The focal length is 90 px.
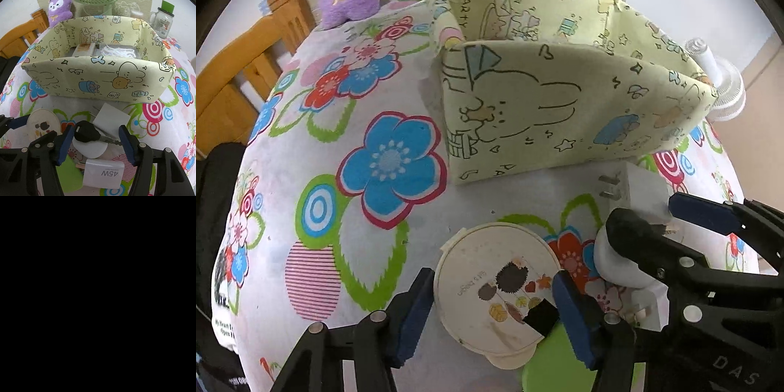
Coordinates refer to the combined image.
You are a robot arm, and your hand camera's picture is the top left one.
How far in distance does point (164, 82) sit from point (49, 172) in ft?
0.45

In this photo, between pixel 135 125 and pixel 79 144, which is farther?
pixel 135 125

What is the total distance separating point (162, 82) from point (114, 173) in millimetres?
132

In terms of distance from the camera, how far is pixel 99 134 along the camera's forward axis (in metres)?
0.12

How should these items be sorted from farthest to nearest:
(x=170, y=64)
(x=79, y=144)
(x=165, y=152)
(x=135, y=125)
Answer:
(x=135, y=125), (x=79, y=144), (x=170, y=64), (x=165, y=152)

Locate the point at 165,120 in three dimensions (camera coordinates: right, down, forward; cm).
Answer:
(13.2, 4.2, 14.3)

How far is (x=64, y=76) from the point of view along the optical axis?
4.10 inches

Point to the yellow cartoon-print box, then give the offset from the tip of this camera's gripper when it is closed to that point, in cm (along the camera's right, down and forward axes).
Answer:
(96, 79), offset (0.0, -6.4, -2.3)

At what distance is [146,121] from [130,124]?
33 millimetres

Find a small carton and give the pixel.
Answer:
(84, 49)

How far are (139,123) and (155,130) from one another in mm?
36

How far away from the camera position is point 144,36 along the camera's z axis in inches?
5.55

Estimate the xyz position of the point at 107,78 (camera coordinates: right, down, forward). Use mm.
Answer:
(11, -21, 99)

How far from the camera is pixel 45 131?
0.14 metres

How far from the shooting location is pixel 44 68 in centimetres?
9.2

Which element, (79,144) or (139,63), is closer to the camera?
(139,63)

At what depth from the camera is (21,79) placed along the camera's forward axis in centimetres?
21.4

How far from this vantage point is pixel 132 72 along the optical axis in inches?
3.28

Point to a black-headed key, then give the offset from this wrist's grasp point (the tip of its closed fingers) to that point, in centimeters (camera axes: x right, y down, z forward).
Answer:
[87, 133], offset (-1.3, 0.5, -0.5)

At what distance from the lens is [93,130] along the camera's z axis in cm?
12.4

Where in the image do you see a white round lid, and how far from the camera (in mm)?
(89, 148), 121 mm

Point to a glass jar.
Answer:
(162, 25)
